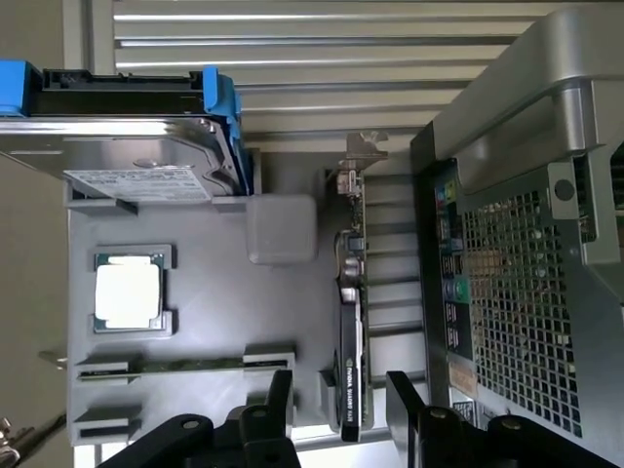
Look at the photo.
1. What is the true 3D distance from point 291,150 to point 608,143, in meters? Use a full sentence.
Taking depth into account, point 291,150 and point 608,143 are 0.210 m apart.
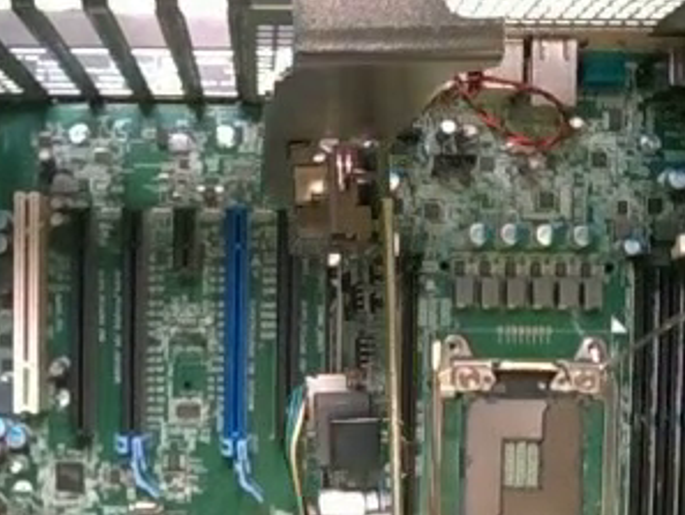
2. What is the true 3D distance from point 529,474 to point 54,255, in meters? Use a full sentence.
Taking depth into account, point 529,474 and point 54,255 are 0.211 m apart.
